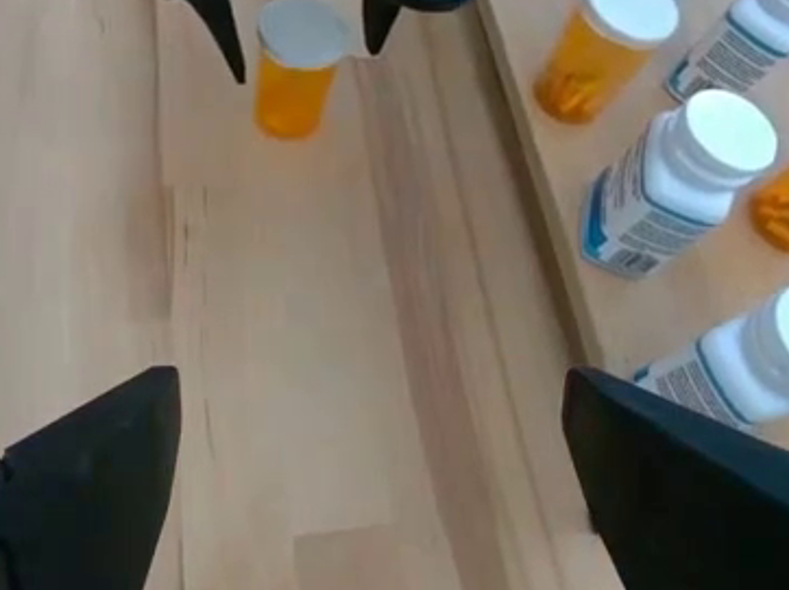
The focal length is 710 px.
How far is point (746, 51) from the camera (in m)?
0.350
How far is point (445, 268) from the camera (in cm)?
37.6
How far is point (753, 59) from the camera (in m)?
0.353
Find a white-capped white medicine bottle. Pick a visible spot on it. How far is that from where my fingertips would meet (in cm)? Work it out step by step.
Where the fingertips would meet: at (384, 389), depth ≈ 10.9 cm
White-capped white medicine bottle: at (787, 358), depth ≈ 23.3 cm
Forward = object depth − fingertip depth = 23.3 − 10.9 = 12.4 cm
Right of the fingertips ≈ 14.6 cm
Down from the fingertips ≈ 1.1 cm
Distance = √(forward² + right² + down²) = √(12.4² + 14.6² + 1.1²) = 19.2 cm
